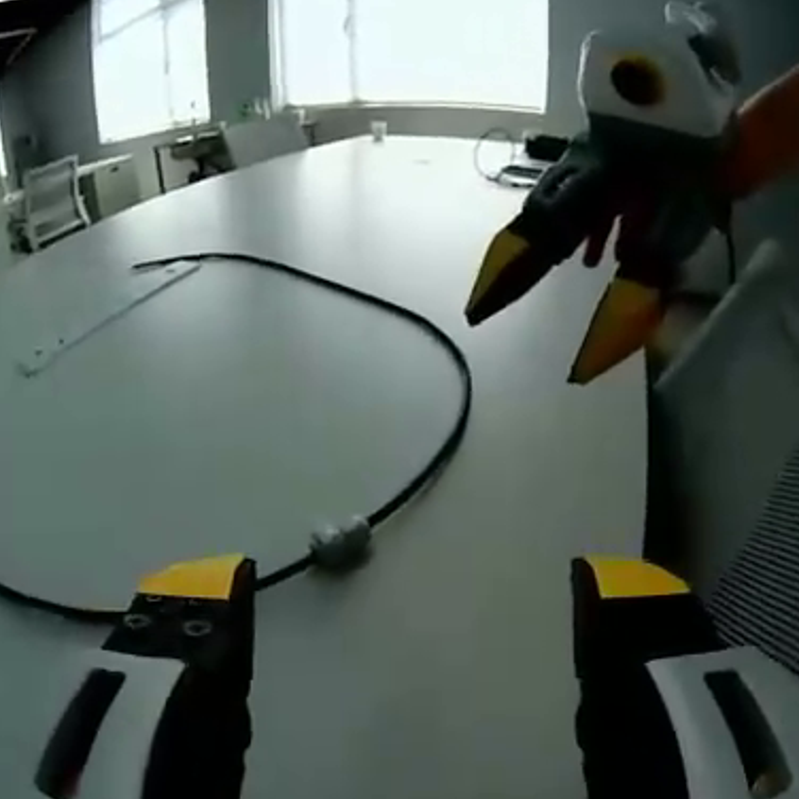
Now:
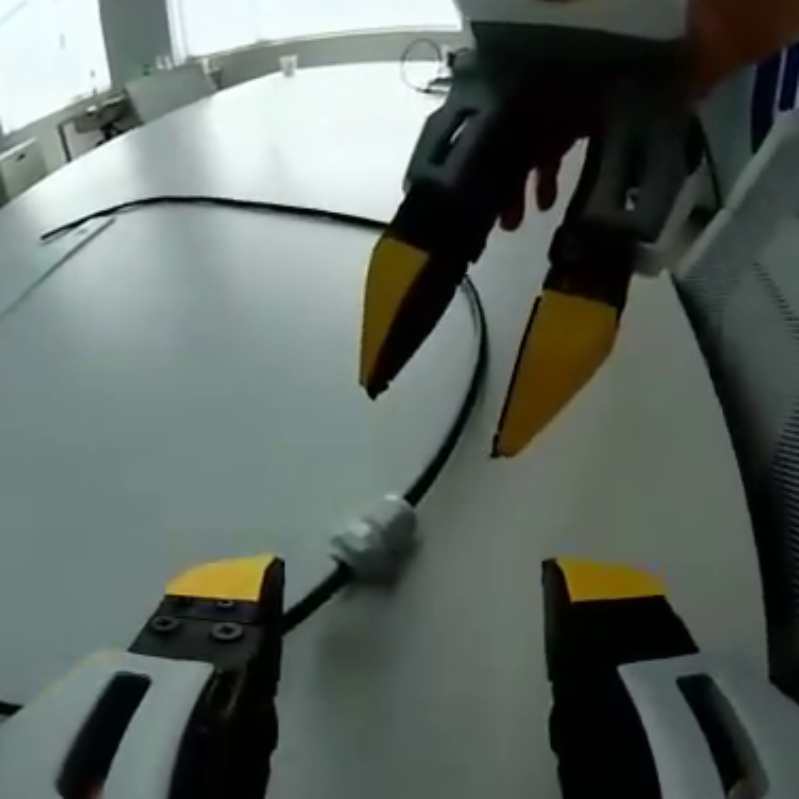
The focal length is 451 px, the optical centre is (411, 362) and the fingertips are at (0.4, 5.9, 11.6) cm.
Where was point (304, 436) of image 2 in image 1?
[316, 467]
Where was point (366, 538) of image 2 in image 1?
[333, 537]
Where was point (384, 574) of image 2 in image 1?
[341, 567]
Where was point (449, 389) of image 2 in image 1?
[431, 437]
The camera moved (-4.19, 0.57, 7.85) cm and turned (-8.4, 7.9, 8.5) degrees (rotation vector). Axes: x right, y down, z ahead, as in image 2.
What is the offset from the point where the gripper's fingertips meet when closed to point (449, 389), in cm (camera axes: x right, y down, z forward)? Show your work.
Match in image 1: (431, 437)
Lens distortion: small
Corrected for the turn = (431, 437) rotated by (8.4, -7.9, -8.5) degrees = (375, 371)
Disparity in x = 375 - 449 = -74 px
Pixels from centre = 375 - 411 = -36 px
Depth = (focal length × move right - pixels from centre × move ahead) / disparity = (451 × (-4.19) - (-36) × 7.85) / (-74) = (-1889.69 - (-282.6)) / (-74) = -1607.09 / (-74) = 21.7 cm
Right of the camera = (x - centre x) × depth / focal length = (449 - 411) × 21.7 / 451 = 1.8 cm
Down from the camera = (y - centre y) × depth / focal length = (389 - 362) × 21.7 / 451 = 1.3 cm
From the fingertips = (right, down, depth) - fingertips = (1.8, 1.3, 21.7) - (0.4, 5.9, 11.6) = (1.4, -4.6, 10.1) cm
Between the fingers? no
